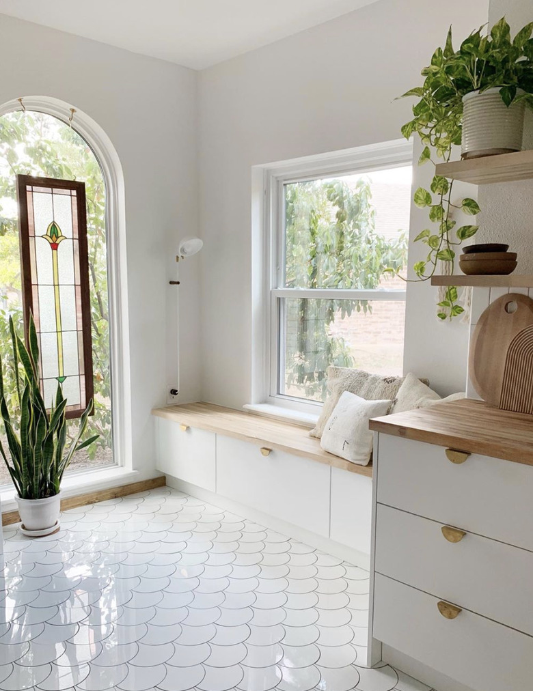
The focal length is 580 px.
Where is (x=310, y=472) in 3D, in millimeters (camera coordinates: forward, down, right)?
(2701, 597, 206)

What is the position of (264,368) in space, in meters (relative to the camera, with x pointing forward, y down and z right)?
(3.58, 0.14, -0.01)

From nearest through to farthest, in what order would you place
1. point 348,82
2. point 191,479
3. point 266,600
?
point 266,600 → point 348,82 → point 191,479

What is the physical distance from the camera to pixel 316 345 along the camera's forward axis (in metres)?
3.33

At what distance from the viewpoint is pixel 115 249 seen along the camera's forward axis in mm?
3465

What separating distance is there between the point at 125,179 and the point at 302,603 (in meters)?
2.46

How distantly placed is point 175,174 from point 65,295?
102 centimetres

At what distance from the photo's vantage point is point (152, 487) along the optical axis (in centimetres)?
365

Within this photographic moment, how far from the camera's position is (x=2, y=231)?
310cm

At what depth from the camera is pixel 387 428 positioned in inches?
70.1

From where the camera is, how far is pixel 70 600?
2.37 metres

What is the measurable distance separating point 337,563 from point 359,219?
173 cm

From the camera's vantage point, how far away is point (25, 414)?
2.84m

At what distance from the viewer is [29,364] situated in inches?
114

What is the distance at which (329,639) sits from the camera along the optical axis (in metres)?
2.11

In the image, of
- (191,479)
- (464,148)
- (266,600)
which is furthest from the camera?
(191,479)

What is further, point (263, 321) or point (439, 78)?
point (263, 321)

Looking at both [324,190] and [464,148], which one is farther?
[324,190]

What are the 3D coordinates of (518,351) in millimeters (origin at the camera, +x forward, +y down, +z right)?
(1965, 20, 858)

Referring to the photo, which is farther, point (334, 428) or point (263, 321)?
point (263, 321)

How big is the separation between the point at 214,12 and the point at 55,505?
2605 mm

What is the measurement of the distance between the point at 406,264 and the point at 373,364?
57 cm

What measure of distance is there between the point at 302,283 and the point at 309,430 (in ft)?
2.84
